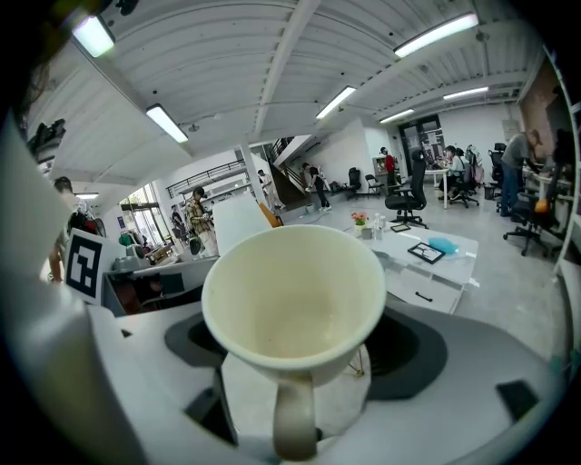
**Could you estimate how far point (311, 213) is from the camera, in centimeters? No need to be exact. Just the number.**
445

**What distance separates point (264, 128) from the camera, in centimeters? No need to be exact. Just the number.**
333

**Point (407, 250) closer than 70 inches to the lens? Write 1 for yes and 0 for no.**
1

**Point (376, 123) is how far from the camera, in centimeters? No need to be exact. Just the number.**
368

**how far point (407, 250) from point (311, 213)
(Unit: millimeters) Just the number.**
3746

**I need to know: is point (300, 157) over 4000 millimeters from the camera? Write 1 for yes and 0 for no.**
1

